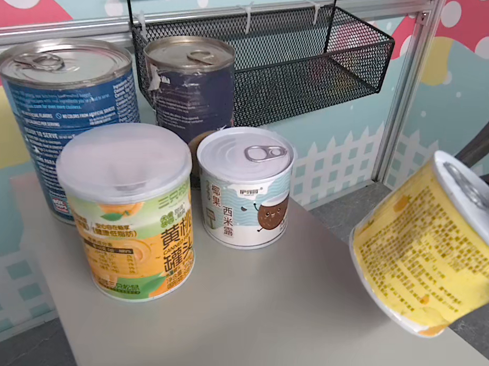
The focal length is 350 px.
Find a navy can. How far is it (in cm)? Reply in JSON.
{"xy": [66, 79], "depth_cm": 22.3}
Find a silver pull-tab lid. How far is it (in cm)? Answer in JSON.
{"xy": [258, 153], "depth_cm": 27.5}
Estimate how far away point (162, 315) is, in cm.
23.4
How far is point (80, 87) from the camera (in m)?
0.222
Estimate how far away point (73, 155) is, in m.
0.203
